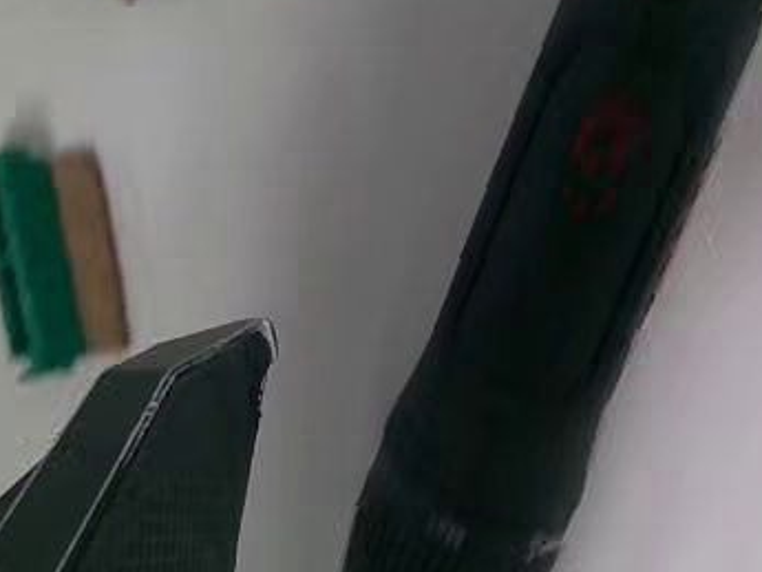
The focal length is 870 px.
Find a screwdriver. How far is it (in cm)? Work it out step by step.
Position in the image: (473, 486)
Edge pixels: (465, 248), (640, 315)
Apparent span = √((640 - 465)² + (315 - 248)²) = 187 px
Real span ≈ 3.1 cm
Depth = focal length · real span / apparent span = 870 · 3.1 / 187 = 14.4 cm
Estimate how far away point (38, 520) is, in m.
0.061
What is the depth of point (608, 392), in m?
0.144
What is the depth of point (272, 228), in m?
0.180
